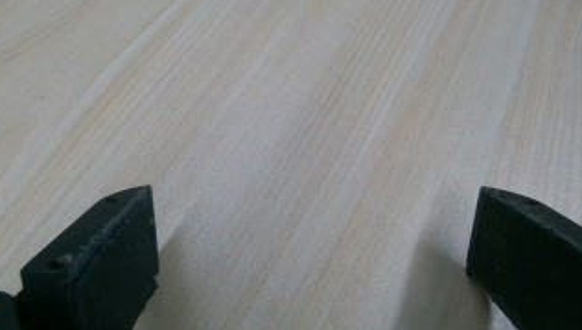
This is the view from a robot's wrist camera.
Question: What depth does the camera see the spot at pixel x=544, y=294 at?
Answer: From where the picture was taken, the spot at pixel x=544, y=294 is about 7.1 cm away.

Question: is the spot at pixel x=4, y=28 behind the spot at pixel x=523, y=233 depth-wise
Answer yes or no.
Answer: yes

Question: How much extra distance from the camera does the spot at pixel x=166, y=177 have compared with the spot at pixel x=522, y=275?
Answer: Relative to the spot at pixel x=522, y=275, the spot at pixel x=166, y=177 is further back by 3.8 cm.

Question: Work out how far the spot at pixel x=503, y=177 is from the camera's viewpoint.
Answer: The z-distance from the camera to the spot at pixel x=503, y=177 is 11.8 cm.

Question: How far is it from the spot at pixel x=523, y=233 over to the spot at pixel x=522, y=275?
Answer: Taking depth into account, the spot at pixel x=523, y=233 and the spot at pixel x=522, y=275 are 0.8 cm apart.

Question: In the actual world, the spot at pixel x=4, y=28 is how far from the spot at pixel x=544, y=294?
Answer: Measured in 3D, the distance from the spot at pixel x=4, y=28 to the spot at pixel x=544, y=294 is 18.1 cm.

Question: Length of the straight line joining the spot at pixel x=74, y=172 and the spot at pixel x=166, y=177?
Answer: The segment joining the spot at pixel x=74, y=172 and the spot at pixel x=166, y=177 has a length of 2.7 cm.

